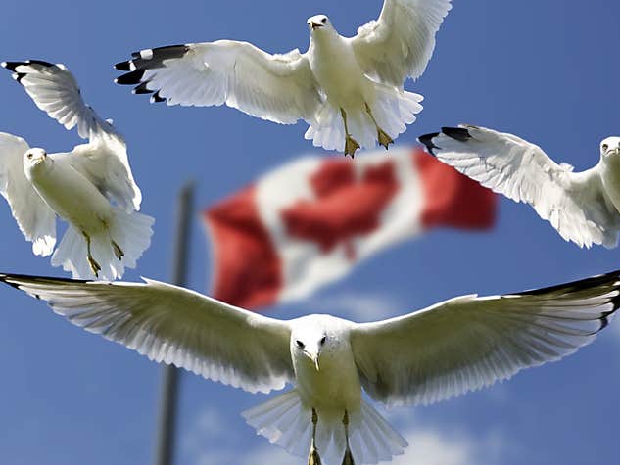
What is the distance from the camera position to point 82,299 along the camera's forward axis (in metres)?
5.99

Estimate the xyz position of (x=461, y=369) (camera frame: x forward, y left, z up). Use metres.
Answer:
(5.97, -0.69, -0.62)

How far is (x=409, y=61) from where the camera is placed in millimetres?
7719

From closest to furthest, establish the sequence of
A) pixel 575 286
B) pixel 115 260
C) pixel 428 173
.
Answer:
pixel 575 286 → pixel 115 260 → pixel 428 173

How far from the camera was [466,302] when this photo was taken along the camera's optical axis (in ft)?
18.4

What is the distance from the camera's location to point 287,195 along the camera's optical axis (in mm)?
11801

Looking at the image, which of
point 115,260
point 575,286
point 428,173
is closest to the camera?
point 575,286

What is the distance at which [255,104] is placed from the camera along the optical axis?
317 inches

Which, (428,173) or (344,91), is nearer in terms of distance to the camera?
(344,91)

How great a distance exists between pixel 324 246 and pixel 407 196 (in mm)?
884

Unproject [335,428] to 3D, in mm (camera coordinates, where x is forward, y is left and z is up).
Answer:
(5975, -115, -885)

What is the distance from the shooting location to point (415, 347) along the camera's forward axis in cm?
595

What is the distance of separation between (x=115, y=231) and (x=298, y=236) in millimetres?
4235

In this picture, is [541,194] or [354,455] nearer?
[354,455]

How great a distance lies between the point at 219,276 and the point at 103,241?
3919 mm

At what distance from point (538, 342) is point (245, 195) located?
20.6 ft

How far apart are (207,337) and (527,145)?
2.30 meters

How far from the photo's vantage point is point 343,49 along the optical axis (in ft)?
24.8

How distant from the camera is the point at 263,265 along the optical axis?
11.3 meters

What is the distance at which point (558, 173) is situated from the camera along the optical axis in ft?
24.0

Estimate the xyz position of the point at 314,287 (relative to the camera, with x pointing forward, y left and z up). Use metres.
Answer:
(11.10, -0.04, -0.46)

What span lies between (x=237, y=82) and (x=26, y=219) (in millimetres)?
1498
